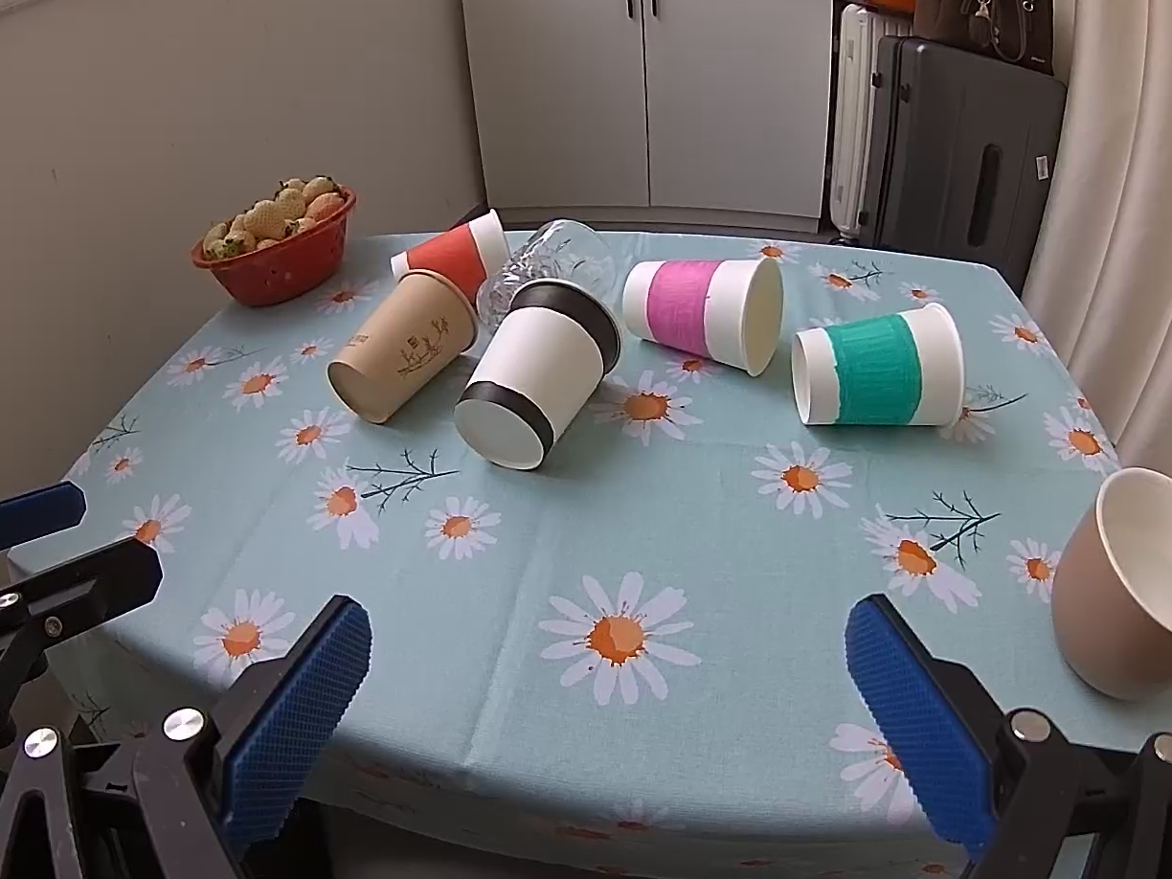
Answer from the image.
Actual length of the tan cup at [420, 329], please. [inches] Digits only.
4.0
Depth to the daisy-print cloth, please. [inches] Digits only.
9.6
